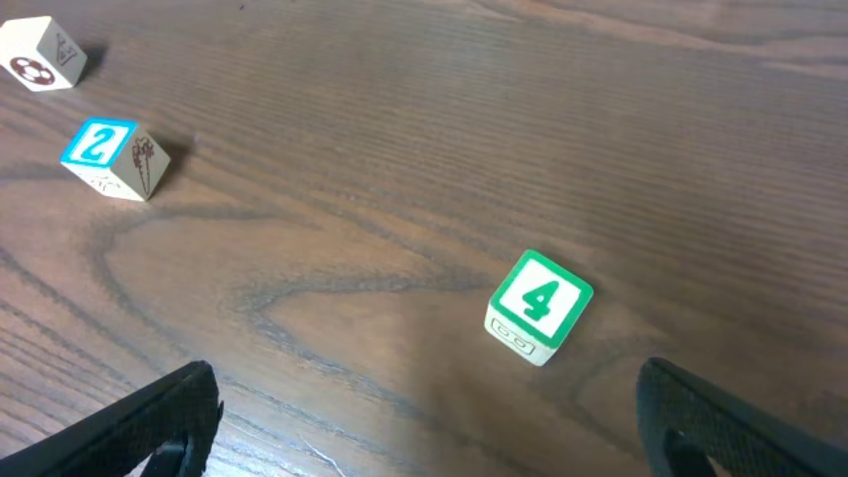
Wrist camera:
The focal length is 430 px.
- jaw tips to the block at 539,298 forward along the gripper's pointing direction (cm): 6.4
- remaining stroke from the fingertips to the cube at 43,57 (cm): 20.4
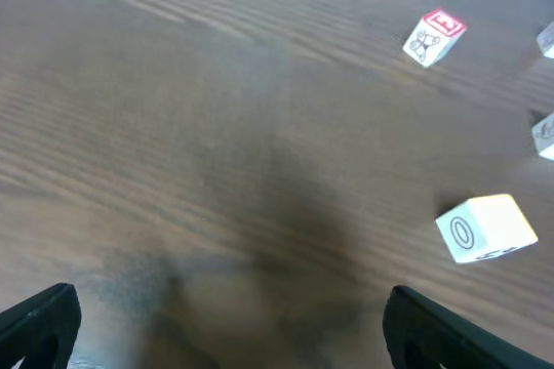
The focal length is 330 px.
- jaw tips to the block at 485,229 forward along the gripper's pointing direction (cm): 8.2
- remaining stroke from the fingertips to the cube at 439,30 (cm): 22.8
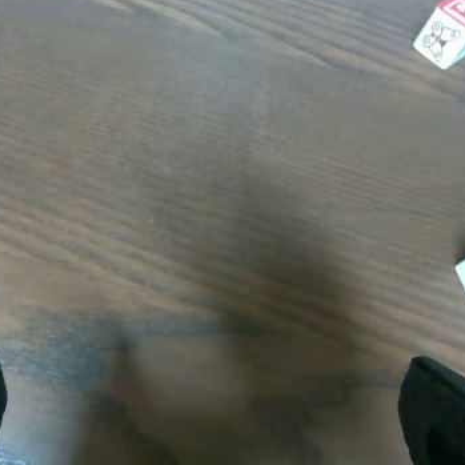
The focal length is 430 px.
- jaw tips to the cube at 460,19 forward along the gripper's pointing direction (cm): 23.3
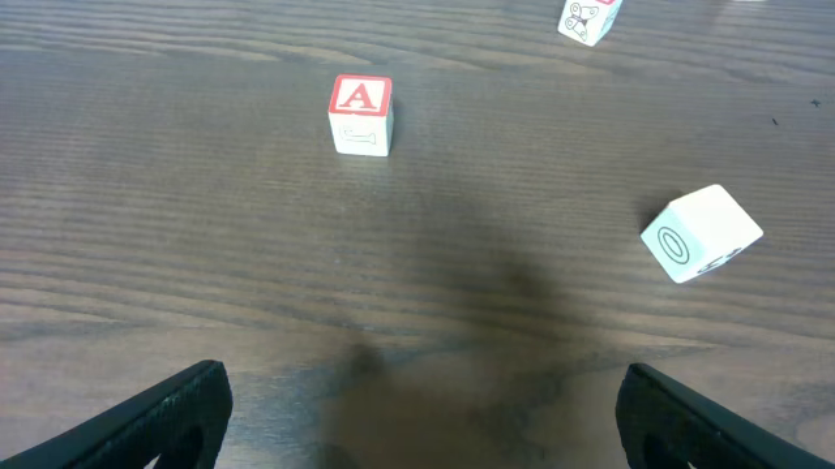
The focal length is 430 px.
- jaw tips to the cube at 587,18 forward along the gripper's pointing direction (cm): 24.6
